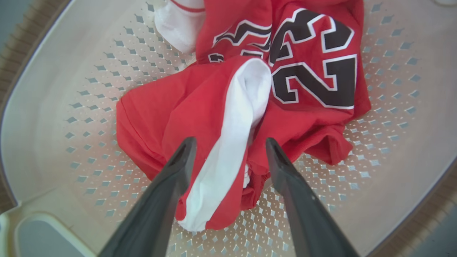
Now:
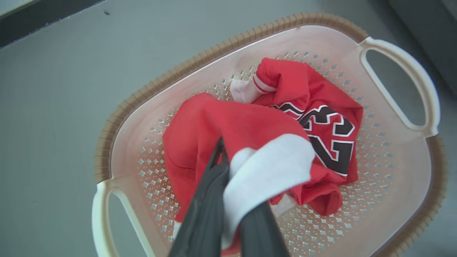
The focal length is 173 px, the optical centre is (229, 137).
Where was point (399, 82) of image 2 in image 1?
out of view
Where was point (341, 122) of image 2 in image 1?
[332, 28]
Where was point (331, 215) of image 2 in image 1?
[341, 161]
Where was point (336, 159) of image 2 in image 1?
[334, 88]
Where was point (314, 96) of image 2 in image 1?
[281, 1]
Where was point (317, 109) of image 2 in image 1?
[291, 18]
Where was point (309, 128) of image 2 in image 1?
[289, 54]
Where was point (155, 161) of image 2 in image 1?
[106, 156]
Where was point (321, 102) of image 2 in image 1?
[295, 6]
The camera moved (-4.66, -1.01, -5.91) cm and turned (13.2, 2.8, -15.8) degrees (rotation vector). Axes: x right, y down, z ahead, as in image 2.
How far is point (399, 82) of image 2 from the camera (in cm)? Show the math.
Match in image 1: out of view, so can't triangulate
Depth by eye: about 32.6 cm
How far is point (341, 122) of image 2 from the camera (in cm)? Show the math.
Match in image 1: (332, 28)
Lens distortion: small
Without the rotation = (332, 28) rotated by (-13.2, -2.8, 15.8) degrees = (330, 105)
Shift in y = 105 - 122 = -17 px
Pixels from centre = 105 - 137 = -32 px
Depth = (focal length * move down - pixels from centre * move ahead) / shift = (173 * (-1.01) - (-32) * (-5.91)) / (-17) = (-174.73 - 189.12) / (-17) = -363.85 / (-17) = 21.4 cm
